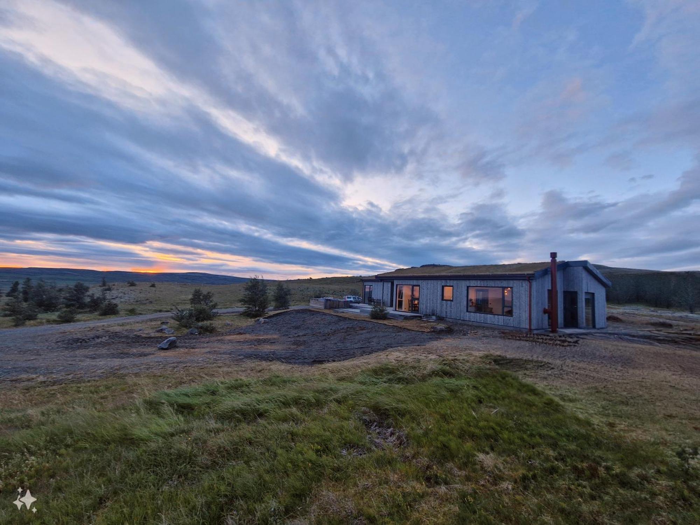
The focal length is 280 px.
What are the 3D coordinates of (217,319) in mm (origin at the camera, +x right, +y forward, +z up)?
(-9987, 21281, -4276)

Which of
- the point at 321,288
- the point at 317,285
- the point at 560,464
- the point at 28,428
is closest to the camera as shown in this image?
the point at 560,464

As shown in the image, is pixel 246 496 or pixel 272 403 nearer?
pixel 246 496

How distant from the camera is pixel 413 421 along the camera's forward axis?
4.59 m

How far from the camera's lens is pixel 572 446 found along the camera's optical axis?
412 centimetres

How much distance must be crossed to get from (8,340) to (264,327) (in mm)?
11542

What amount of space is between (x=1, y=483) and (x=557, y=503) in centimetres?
613

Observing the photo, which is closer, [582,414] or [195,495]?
[195,495]

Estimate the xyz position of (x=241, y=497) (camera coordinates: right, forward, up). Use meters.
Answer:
(-1.13, 2.94, -2.44)

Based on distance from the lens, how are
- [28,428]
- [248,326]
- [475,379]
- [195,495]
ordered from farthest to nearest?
1. [248,326]
2. [475,379]
3. [28,428]
4. [195,495]

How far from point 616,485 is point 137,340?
55.4 feet

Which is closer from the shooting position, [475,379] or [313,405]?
[313,405]

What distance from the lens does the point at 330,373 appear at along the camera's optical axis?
7.36 metres

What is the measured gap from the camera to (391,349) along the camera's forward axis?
413 inches

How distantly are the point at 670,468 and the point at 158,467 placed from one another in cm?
649

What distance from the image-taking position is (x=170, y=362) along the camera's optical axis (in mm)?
9484

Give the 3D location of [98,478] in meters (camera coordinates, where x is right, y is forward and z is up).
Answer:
(-2.92, 3.29, -2.51)

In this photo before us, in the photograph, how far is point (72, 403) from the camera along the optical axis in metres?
5.84

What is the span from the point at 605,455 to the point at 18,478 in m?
7.40

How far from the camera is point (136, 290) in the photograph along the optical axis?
44.9 m

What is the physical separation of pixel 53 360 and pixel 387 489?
42.3 ft

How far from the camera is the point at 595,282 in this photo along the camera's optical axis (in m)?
17.7

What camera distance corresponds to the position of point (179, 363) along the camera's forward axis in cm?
932
